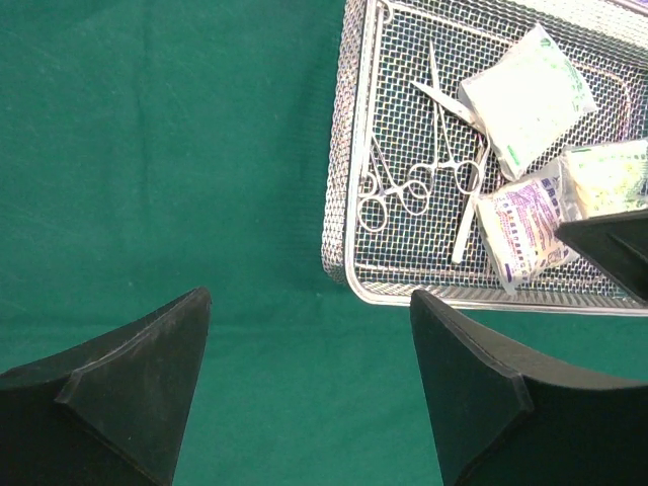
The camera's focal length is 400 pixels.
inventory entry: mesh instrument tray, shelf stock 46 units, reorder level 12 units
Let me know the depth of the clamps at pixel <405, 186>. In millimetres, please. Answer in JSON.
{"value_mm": 322}

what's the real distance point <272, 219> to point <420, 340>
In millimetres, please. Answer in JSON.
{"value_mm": 185}

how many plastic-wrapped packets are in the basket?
three

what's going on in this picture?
dark gripper fingers reach in over a green cloth where a wire mesh tray holds scissor-handled metal instruments and some sealed packets.

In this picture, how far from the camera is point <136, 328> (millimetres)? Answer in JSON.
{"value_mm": 103}

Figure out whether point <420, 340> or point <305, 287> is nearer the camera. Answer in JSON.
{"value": "point <420, 340>"}

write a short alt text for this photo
a metal mesh basket of surgical-style tools and wrapped packets on a green cloth, with dark gripper fingers in front.

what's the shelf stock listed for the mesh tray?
46 units

